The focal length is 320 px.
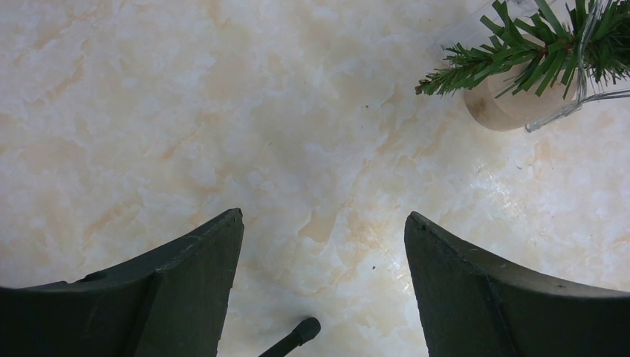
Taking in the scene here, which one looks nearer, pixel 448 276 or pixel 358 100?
pixel 448 276

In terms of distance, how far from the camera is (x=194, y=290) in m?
0.097

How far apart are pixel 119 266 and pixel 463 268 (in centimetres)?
9.3

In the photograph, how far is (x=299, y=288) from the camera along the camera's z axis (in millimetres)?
319

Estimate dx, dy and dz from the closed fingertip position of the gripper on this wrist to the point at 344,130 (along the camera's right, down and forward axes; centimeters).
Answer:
(2.4, -6.7, 17.0)

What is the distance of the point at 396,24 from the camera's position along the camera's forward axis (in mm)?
318

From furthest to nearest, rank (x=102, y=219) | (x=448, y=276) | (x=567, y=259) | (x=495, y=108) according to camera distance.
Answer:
(x=102, y=219) > (x=567, y=259) > (x=495, y=108) > (x=448, y=276)

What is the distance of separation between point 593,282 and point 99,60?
0.542 metres

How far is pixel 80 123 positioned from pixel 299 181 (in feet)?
0.776

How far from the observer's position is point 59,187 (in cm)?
33.1

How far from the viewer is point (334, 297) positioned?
317mm

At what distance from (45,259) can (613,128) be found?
58.5 centimetres

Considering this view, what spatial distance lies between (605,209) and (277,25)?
14.52 inches

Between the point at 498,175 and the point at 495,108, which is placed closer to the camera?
the point at 495,108

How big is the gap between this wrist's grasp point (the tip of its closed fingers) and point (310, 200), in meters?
0.171

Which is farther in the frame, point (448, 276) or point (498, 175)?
point (498, 175)

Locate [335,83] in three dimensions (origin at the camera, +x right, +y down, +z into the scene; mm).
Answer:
(15, -94, 320)

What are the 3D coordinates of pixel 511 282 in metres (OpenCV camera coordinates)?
(0.042, 0.023, 0.070)

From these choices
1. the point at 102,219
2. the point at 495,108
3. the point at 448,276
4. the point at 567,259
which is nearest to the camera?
the point at 448,276

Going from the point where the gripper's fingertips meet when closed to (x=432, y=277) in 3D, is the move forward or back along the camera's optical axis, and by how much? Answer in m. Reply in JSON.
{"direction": "back", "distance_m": 0.039}

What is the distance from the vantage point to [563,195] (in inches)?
12.15

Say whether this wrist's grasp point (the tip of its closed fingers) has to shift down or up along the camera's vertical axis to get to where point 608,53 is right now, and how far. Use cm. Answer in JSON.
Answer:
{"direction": "up", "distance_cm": 6.6}

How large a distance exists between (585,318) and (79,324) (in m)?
0.080

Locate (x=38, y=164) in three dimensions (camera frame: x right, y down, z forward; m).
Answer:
(-0.295, -0.014, 0.332)

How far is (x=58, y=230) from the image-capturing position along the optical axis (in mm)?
330

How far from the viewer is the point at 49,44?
33.3cm

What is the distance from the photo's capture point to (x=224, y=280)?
12.6cm
